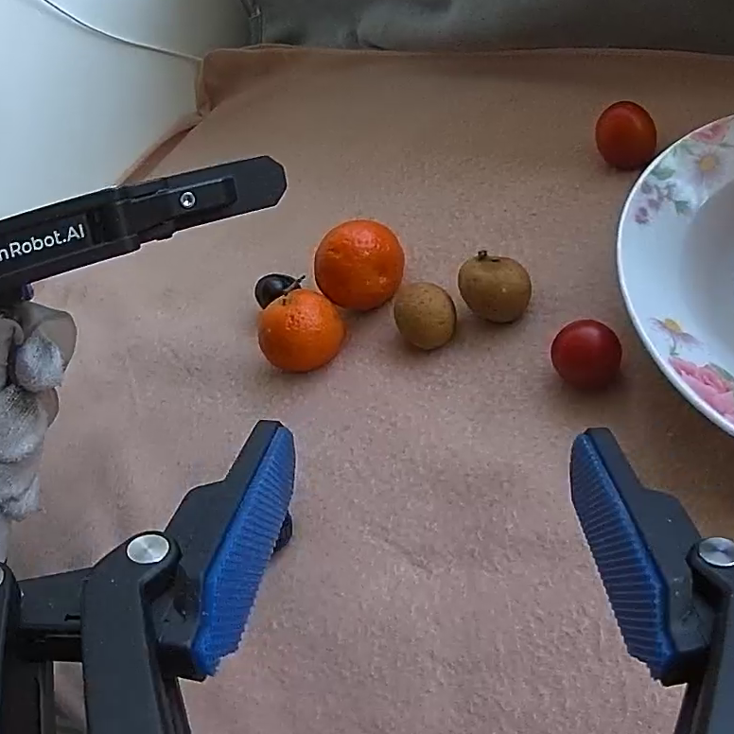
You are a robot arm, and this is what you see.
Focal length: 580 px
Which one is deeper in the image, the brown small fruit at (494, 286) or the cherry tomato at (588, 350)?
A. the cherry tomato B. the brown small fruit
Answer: B. the brown small fruit
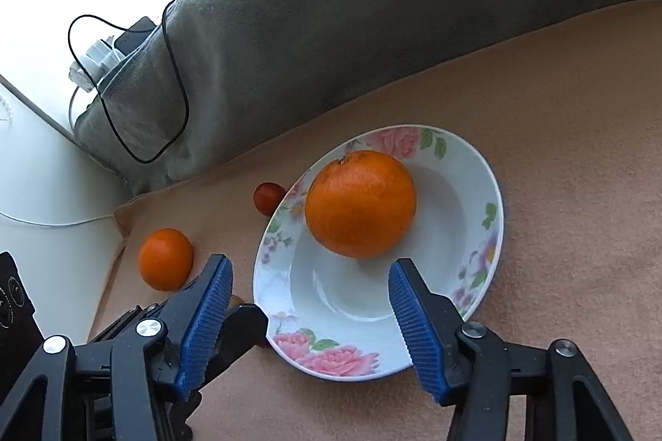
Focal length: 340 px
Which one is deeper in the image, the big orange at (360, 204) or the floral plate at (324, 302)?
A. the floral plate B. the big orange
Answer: A. the floral plate
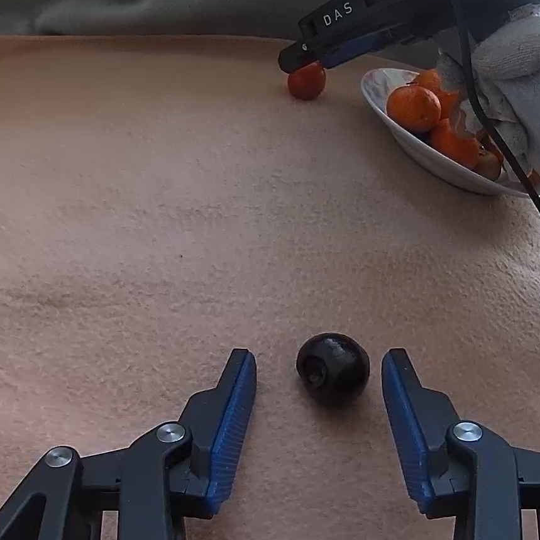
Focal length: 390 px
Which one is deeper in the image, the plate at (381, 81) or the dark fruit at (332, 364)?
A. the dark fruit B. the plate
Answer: B. the plate
